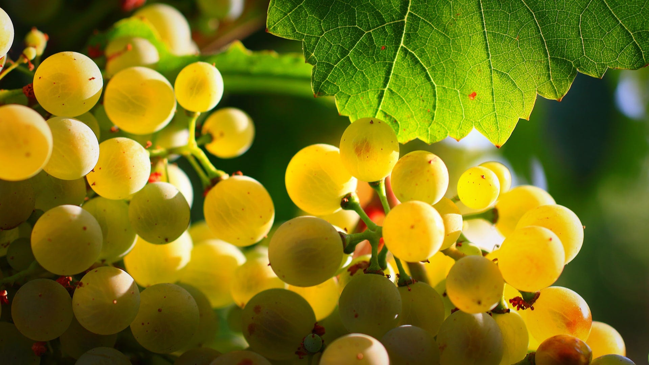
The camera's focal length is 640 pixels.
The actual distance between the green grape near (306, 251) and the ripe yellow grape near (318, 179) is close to 2 cm.
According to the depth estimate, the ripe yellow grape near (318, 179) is 14 cm from the camera.
